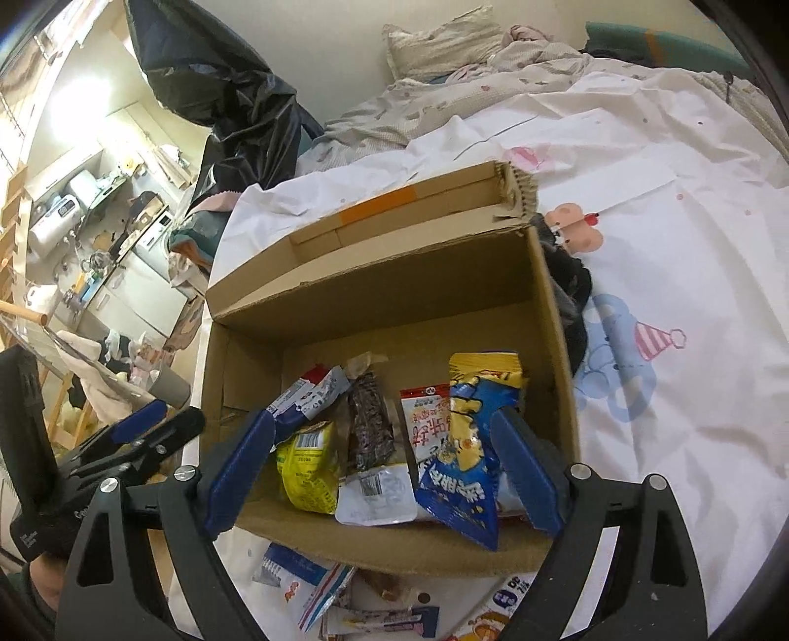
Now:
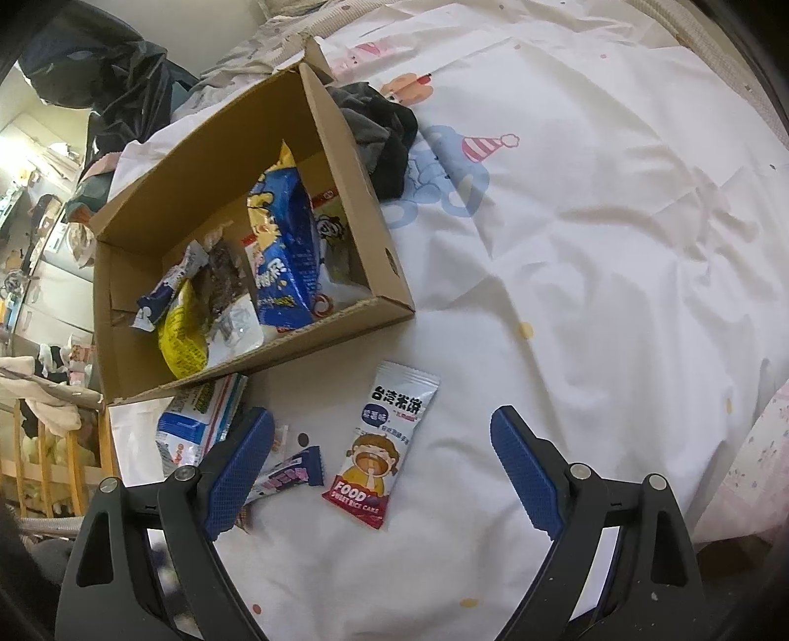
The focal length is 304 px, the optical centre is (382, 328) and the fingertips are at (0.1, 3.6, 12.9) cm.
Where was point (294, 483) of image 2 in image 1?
[405, 630]
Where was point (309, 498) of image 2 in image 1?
out of view
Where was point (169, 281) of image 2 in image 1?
[302, 406]
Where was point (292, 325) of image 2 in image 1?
[465, 531]
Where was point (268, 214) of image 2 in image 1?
[472, 424]
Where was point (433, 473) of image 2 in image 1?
out of view
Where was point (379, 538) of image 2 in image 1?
out of view
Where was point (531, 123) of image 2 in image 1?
[699, 318]
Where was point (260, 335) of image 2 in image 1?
[413, 511]
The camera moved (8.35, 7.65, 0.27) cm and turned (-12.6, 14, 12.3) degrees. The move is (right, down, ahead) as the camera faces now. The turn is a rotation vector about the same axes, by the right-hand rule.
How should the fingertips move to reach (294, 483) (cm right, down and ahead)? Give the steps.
In image 1: (405, 630)
Lens distortion: too large to triangulate
Estimated depth ~ 18.8 cm
Right of the camera ~ -6.2 cm
Down from the camera ~ 10.9 cm
From the fingertips = (right, down, depth) - fingertips = (-6.2, 10.9, 18.8) - (0.1, 3.6, 12.9) = (-6.3, 7.3, 5.9) cm
Between the fingers? no
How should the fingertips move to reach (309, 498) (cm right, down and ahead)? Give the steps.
In image 1: out of view, so can't triangulate
Estimated depth ~ 18.7 cm
Right of the camera ~ -5.1 cm
Down from the camera ~ 12.1 cm
From the fingertips = (right, down, depth) - fingertips = (-5.1, 12.1, 18.7) - (0.1, 3.6, 12.9) = (-5.2, 8.5, 5.8) cm
Between the fingers? no
